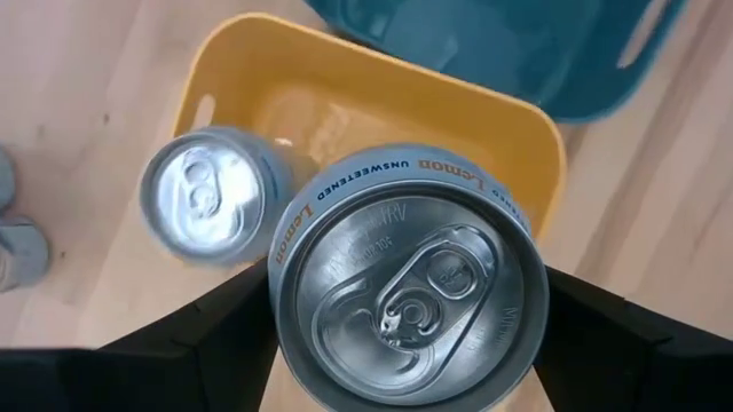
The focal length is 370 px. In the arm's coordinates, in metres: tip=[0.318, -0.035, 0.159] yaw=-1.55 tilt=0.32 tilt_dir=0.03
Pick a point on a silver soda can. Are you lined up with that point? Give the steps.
Silver soda can: at (408, 276)
Going straight down, the gripper lands at: (404, 274)
Offset right in the image ~ -0.002 m
Offset up in the image ~ 0.007 m
Image right, in the arm's axes = (cos(yaw), sin(yaw)) = (cos(-1.55), sin(-1.55)) = (0.021, -1.000)
Image up, in the arm's axes = (-sin(yaw), cos(yaw)) = (1.000, 0.021)
Move = offset right * image right + offset up * image up = -0.002 * (0.021, -1.000) + 0.007 * (1.000, 0.021) = (0.007, 0.002) m
New position = tip + move = (0.318, -0.035) + (0.007, 0.002) = (0.325, -0.033) m
Distance to move = sqrt(0.007**2 + 0.002**2) = 0.007 m
Lined up (within 0.02 m)? 0.007 < 0.02, so yes
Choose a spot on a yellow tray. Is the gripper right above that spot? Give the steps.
Yellow tray: at (329, 97)
Going straight down, the gripper lands at: (404, 274)
Offset right in the image ~ -0.040 m
Offset up in the image ~ 0.096 m
Image right, in the arm's axes = (cos(yaw), sin(yaw)) = (cos(-1.55), sin(-1.55)) = (0.021, -1.000)
Image up, in the arm's axes = (-sin(yaw), cos(yaw)) = (1.000, 0.021)
Move = offset right * image right + offset up * image up = -0.040 * (0.021, -1.000) + 0.096 * (1.000, 0.021) = (0.095, 0.042) m
New position = tip + move = (0.318, -0.035) + (0.095, 0.042) = (0.413, 0.007) m
Distance to move = sqrt(0.095**2 + 0.042**2) = 0.104 m
Lined up (within 0.02 m)? 0.104 >= 0.02, so no
